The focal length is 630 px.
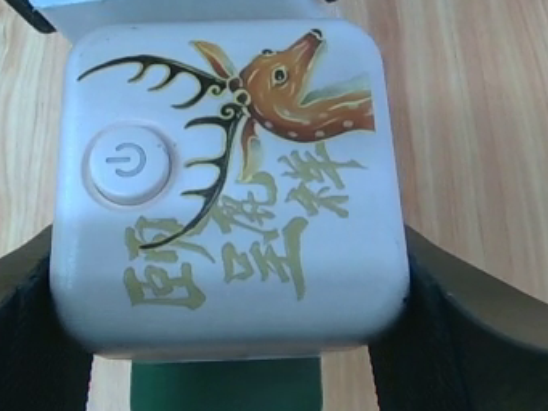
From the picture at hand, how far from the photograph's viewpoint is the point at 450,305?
0.299 ft

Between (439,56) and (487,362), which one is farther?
(439,56)

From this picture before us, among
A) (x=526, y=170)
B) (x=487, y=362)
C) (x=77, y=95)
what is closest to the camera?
(x=487, y=362)

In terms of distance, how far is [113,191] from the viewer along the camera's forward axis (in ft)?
0.309

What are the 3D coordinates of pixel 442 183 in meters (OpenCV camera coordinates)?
(0.074, -0.010, 0.278)

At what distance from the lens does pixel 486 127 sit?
281 mm

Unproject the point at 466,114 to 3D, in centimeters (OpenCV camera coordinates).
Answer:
(8.7, -4.1, 28.3)

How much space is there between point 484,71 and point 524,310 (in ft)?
0.724

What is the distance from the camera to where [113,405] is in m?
0.268

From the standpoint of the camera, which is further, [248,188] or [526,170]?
[526,170]

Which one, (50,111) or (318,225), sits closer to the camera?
(318,225)

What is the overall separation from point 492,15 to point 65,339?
254 millimetres

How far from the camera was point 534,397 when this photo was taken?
2.63 inches

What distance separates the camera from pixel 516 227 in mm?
274

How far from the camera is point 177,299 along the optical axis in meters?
0.092

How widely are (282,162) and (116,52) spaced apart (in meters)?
0.034

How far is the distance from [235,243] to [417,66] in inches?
8.56

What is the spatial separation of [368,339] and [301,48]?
0.048m

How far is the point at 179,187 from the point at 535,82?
236mm

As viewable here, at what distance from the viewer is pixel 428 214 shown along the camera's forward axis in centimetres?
27.6

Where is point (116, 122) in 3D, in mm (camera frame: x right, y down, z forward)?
(-25, -13, 98)

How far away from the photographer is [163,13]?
11.1 cm

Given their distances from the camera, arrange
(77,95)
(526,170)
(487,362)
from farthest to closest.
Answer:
(526,170) → (77,95) → (487,362)
